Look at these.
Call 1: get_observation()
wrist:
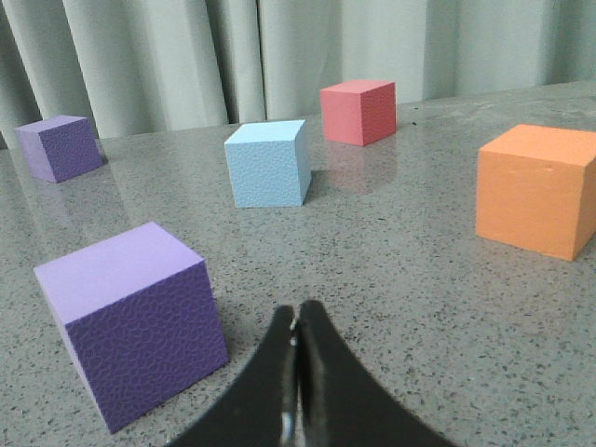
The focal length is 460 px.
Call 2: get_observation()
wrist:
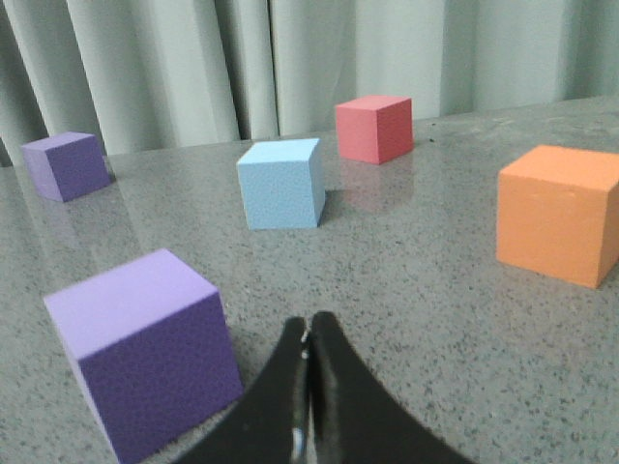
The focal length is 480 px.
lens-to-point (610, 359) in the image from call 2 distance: 22.6 cm.
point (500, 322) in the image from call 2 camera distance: 25.9 cm.
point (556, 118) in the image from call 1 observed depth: 51.9 cm.
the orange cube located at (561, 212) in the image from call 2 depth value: 27.1 cm.
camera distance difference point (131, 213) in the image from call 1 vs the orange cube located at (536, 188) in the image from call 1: 15.1 cm.
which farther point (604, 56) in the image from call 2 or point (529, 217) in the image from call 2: Point (604, 56) in the image from call 2.
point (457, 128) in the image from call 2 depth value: 60.7 cm.
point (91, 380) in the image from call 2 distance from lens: 18.4 cm.
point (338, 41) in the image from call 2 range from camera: 67.5 cm.
